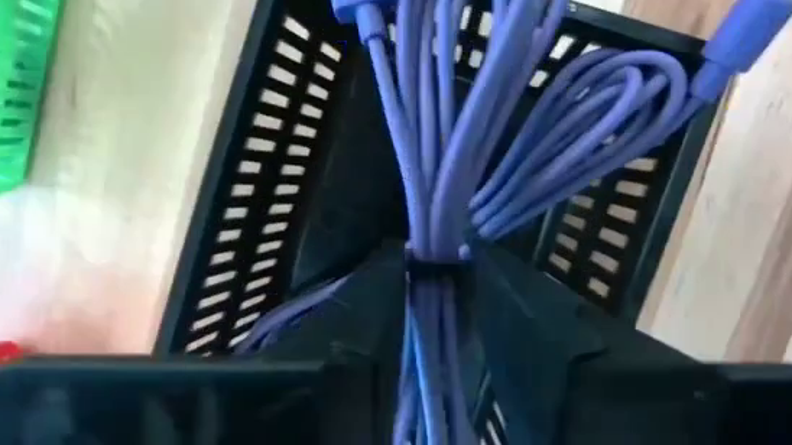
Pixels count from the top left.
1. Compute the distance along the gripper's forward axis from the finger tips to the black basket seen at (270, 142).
3.9 centimeters.
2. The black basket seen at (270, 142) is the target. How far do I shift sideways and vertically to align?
4.8 centimeters to the left, 2.1 centimeters up.
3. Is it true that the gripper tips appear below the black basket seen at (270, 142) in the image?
Yes.
